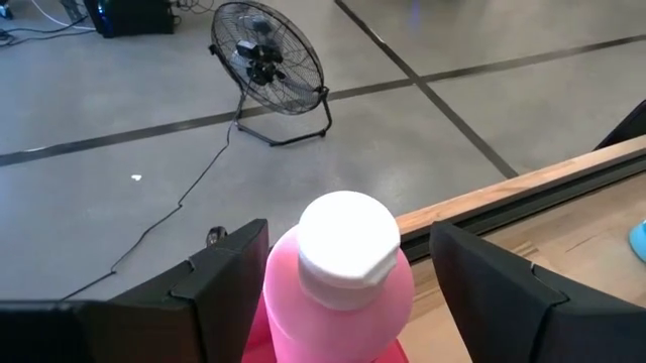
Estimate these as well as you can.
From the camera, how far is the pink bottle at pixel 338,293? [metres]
0.08 metres
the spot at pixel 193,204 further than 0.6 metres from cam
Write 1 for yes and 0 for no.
1
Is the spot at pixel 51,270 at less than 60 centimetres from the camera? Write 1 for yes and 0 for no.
0
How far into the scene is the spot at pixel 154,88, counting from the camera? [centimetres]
183 centimetres
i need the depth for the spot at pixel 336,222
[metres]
0.08 metres
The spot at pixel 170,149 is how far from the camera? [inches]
60 inches
